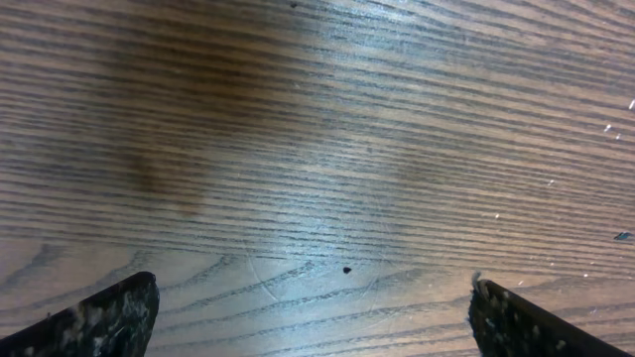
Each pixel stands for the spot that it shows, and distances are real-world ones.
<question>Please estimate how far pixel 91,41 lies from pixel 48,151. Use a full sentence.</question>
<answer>The 3D distance between pixel 91,41 and pixel 48,151 comes to 4.1 centimetres.</answer>
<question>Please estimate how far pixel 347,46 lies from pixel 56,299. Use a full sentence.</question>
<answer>The 3D distance between pixel 347,46 and pixel 56,299 comes to 15.0 centimetres.</answer>
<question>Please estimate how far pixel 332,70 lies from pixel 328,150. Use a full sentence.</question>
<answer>The 3D distance between pixel 332,70 and pixel 328,150 comes to 2.7 centimetres.</answer>
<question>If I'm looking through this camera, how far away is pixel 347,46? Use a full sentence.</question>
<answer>The camera sees pixel 347,46 at a depth of 10.3 centimetres.</answer>
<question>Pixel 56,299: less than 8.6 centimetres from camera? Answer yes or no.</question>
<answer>no</answer>
